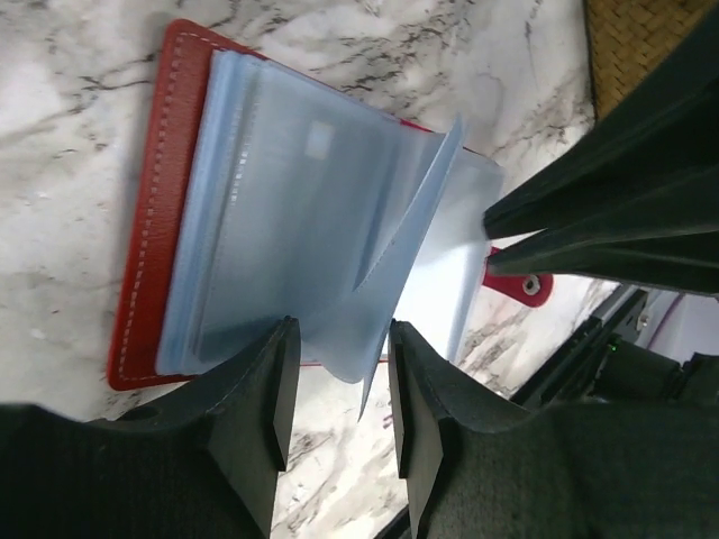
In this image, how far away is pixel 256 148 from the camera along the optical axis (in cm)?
12.6

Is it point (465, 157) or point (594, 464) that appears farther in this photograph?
point (465, 157)

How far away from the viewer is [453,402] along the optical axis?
3.10 inches

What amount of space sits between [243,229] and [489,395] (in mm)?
85

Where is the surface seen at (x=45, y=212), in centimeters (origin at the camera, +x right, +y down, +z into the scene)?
(-7.9, -1.5, 10.8)

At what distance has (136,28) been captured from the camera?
0.354 ft

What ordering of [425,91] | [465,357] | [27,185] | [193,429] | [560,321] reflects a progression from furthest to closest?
[560,321]
[465,357]
[425,91]
[27,185]
[193,429]

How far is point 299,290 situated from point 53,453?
117 mm

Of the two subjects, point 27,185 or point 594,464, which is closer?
point 594,464

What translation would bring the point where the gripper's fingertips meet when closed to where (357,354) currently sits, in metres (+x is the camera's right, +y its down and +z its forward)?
(0.005, 0.010, 0.009)

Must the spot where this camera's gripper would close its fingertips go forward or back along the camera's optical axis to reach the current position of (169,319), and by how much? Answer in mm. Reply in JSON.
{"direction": "back", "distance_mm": 21}

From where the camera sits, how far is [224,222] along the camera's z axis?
12.8cm

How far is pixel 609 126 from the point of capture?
0.130 m

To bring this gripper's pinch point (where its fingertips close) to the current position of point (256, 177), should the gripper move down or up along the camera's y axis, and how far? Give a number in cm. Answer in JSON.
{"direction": "up", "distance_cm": 4.7}

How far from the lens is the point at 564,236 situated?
13.8 centimetres

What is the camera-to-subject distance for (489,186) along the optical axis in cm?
19.7

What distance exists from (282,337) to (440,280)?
9.9 centimetres

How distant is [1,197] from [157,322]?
0.158ft

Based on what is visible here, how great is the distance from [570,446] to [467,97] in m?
0.190

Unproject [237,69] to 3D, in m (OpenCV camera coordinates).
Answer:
(-0.033, -0.055, 0.116)

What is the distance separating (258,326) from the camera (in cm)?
14.7

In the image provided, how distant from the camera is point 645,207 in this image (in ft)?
0.391

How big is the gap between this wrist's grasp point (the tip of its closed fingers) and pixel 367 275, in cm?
2.9

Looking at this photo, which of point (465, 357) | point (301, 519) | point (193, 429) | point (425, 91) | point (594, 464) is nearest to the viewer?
point (594, 464)

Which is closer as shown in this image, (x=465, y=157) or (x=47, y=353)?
(x=47, y=353)

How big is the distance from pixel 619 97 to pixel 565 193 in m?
0.155

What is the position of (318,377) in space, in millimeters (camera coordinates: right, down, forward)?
(-19, 44, 191)
